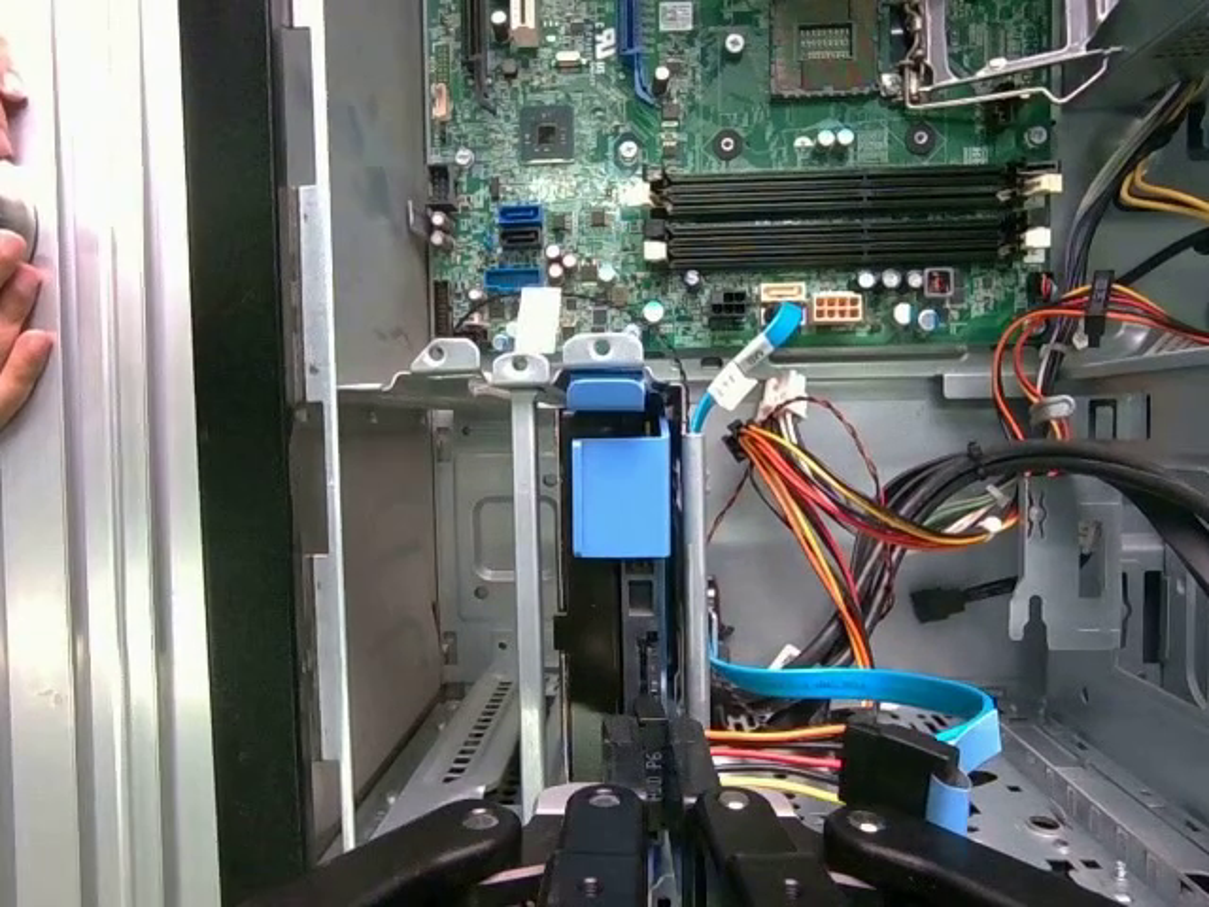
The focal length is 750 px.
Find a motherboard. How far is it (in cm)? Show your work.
Location: (694, 165)
Edge pixels: (429, 175), (1041, 175)
Size in the image = 1041 - 429 = 612 px
Actual size ~ 23.4 cm
Distance from the camera = focal length * actual size / size in the image = 750 * 23.4 / 612 = 28.7 cm
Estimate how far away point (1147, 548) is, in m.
0.301
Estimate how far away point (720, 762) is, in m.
0.164
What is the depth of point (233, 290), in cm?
15.0
